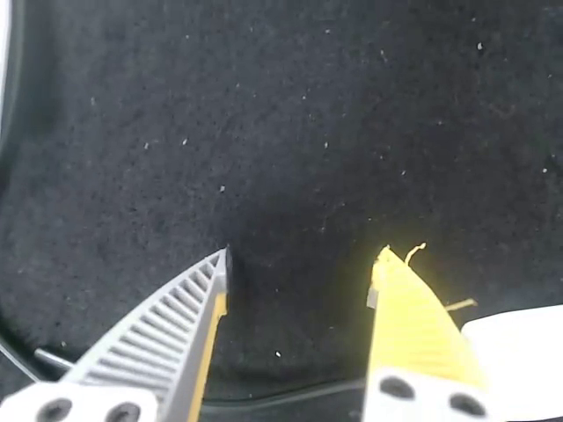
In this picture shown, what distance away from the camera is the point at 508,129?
130 mm

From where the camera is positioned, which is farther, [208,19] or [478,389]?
[208,19]

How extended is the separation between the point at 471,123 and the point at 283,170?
6.2 centimetres

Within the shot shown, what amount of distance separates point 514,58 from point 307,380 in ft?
0.405

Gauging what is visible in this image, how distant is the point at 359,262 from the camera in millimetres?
130

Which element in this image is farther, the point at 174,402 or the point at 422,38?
the point at 422,38

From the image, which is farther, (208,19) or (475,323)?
(475,323)

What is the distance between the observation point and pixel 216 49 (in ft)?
0.378

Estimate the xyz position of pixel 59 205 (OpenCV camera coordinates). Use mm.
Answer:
(-61, 0, 116)

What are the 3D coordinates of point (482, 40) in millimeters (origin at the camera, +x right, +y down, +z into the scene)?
(66, -51, 125)

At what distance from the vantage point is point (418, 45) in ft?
0.402

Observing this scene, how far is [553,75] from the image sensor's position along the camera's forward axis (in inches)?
5.08

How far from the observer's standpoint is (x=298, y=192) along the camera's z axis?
4.91 inches

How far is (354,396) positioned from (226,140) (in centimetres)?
9.6

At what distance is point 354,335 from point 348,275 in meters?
0.021

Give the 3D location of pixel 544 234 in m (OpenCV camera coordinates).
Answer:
(0.093, 0.010, 0.136)

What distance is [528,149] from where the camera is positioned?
0.131 meters

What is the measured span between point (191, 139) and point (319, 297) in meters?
0.065

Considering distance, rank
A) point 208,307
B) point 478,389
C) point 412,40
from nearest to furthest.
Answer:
1. point 478,389
2. point 208,307
3. point 412,40

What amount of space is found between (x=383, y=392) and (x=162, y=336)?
4.7 cm

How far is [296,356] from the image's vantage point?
133mm

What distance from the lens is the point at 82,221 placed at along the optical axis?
118 millimetres

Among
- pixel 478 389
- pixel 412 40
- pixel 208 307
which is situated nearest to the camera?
pixel 478 389
